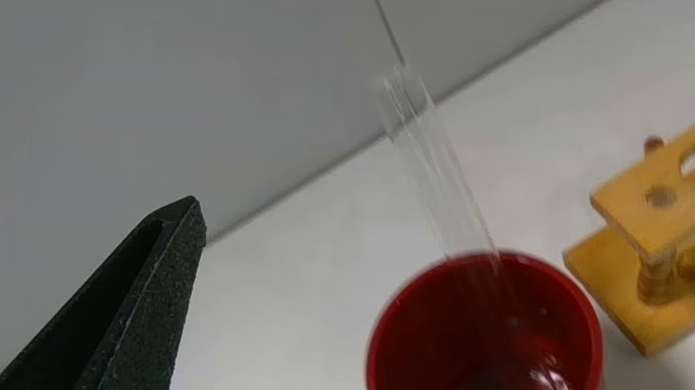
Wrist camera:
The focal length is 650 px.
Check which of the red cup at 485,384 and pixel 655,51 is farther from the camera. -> Pixel 655,51.
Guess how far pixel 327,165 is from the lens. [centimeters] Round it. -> About 43 cm.
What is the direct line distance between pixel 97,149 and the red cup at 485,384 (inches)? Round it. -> About 9 in.
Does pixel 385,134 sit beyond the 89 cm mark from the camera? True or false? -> False.
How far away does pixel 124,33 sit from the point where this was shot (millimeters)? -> About 330 mm.
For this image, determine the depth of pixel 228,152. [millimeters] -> About 394 mm.
